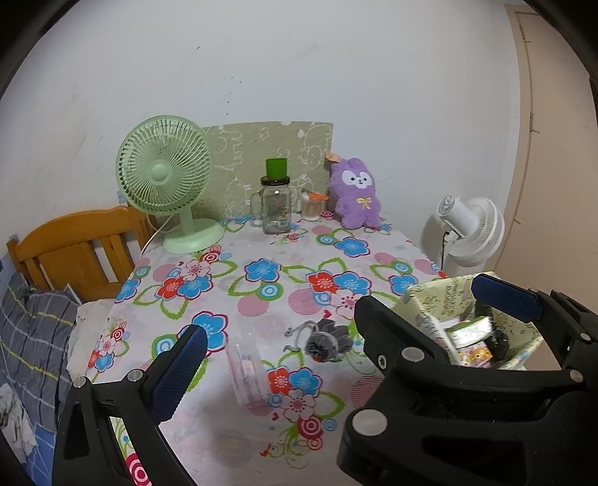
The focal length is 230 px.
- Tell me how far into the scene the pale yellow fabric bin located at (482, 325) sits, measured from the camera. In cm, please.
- 19.4 centimetres
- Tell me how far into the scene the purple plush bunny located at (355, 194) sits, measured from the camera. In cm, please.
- 59.2 centimetres
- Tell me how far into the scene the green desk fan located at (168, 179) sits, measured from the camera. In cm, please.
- 36.9 centimetres
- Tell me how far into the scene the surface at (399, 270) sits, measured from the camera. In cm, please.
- 45.7 centimetres
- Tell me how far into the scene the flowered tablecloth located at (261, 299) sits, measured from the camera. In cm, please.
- 38.3 centimetres
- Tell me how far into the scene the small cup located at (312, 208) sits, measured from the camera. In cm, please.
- 63.3 centimetres
